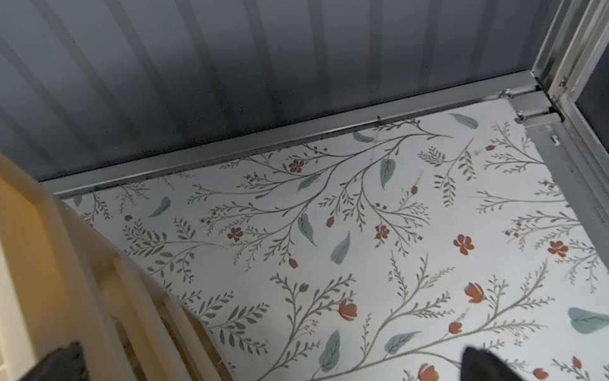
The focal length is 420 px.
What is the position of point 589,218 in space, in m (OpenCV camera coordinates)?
(0.254, 0.020, 0.404)

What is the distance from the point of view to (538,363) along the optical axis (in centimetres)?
35.0

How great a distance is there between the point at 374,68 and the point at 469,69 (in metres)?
0.114

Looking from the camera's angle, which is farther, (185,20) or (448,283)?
(448,283)

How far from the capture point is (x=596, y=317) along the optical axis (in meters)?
0.358

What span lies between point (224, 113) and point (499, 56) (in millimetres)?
312

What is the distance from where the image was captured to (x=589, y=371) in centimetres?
34.3

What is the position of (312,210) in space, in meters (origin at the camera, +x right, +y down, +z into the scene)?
(0.005, 0.016, 0.428)

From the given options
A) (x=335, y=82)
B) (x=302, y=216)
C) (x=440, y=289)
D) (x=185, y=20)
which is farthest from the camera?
(x=335, y=82)

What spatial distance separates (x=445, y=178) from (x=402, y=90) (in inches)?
4.60

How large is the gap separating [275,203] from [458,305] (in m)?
0.185

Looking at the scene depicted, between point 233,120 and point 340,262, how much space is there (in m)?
0.193

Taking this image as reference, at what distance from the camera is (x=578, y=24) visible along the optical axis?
16.41 inches

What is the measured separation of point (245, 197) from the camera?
444 mm

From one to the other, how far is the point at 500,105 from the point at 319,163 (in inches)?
7.79

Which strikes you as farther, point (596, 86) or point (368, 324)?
point (596, 86)

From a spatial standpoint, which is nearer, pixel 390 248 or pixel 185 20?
pixel 185 20

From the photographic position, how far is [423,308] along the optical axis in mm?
377

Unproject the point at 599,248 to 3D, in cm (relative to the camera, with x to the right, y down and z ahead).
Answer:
(24.9, 4.3, 38.8)

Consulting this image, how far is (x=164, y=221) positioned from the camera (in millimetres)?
444

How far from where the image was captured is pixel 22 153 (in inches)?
18.24

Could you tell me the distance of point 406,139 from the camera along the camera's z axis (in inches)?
17.65

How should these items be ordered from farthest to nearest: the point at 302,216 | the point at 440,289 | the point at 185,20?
the point at 302,216, the point at 440,289, the point at 185,20
